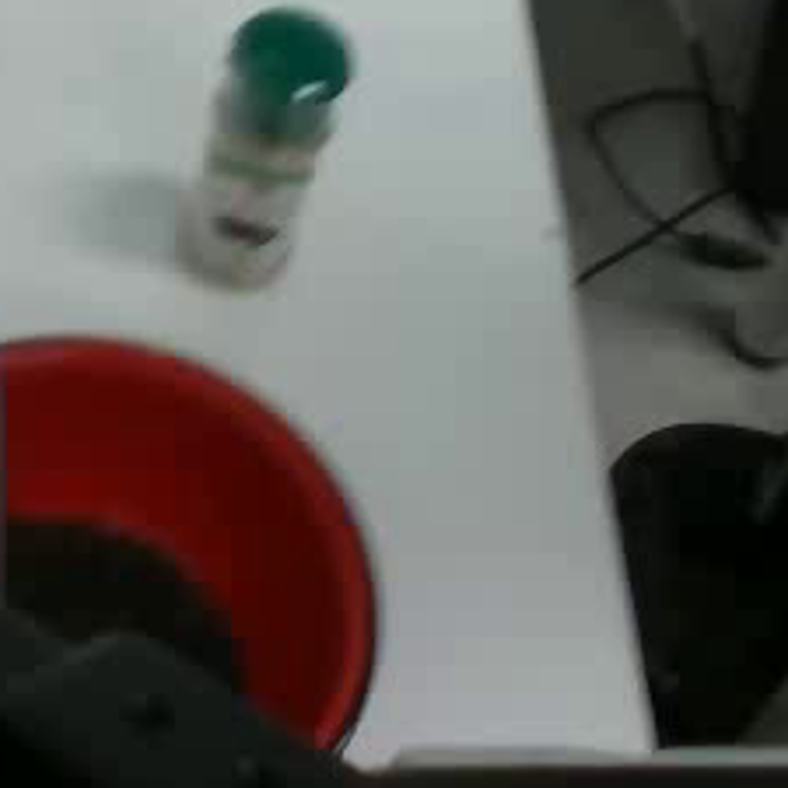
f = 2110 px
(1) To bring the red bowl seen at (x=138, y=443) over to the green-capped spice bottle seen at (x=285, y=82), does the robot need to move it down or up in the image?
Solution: Up
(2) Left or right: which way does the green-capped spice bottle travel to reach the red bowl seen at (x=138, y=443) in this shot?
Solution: Left
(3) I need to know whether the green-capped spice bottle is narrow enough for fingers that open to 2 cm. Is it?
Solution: No
